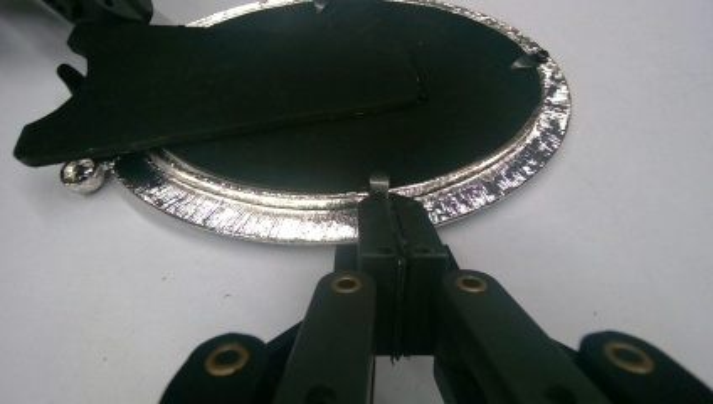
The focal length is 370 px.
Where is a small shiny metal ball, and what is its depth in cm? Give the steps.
Location: (81, 175)
Edge pixels: (61, 170), (103, 180)
Size in the image = √((103 - 61)² + (180 - 170)²) = 43 px
Actual size ≈ 1.4 cm
Depth = focal length × actual size / size in the image = 370 × 1.4 / 43 = 12.0 cm
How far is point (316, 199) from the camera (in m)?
0.096
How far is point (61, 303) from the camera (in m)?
0.102
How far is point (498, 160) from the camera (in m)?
0.107
